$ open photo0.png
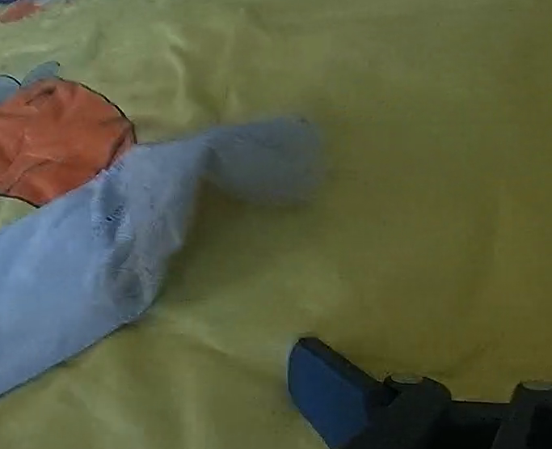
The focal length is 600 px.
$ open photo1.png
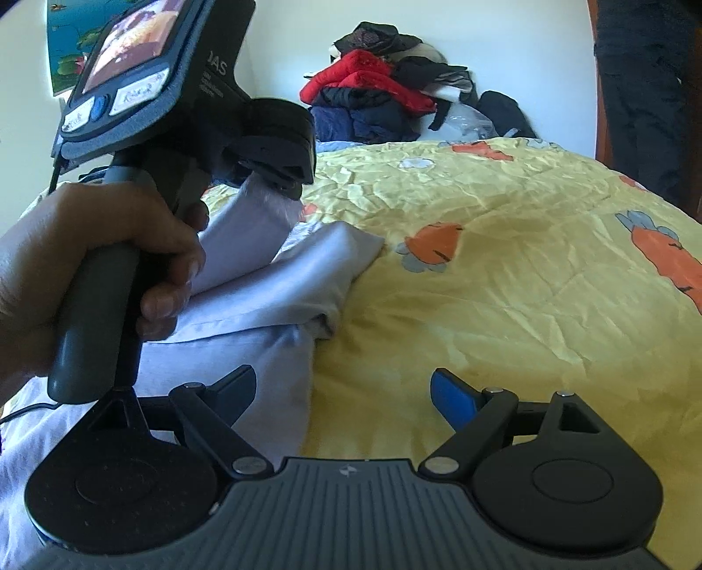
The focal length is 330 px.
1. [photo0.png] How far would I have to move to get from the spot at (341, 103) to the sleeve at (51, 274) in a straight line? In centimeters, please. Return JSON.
{"value_cm": 11.9}
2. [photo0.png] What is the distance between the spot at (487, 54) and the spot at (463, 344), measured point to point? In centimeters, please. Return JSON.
{"value_cm": 12.3}
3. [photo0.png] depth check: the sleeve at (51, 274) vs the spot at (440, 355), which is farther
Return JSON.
{"value": "sleeve at (51, 274)"}
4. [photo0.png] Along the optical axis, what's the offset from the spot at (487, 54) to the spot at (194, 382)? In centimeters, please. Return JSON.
{"value_cm": -6.2}
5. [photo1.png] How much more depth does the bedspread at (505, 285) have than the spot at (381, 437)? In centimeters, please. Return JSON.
{"value_cm": 7.7}
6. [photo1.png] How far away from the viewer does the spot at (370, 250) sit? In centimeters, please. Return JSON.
{"value_cm": 26.9}
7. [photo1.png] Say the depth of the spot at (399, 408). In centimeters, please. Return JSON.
{"value_cm": 15.3}
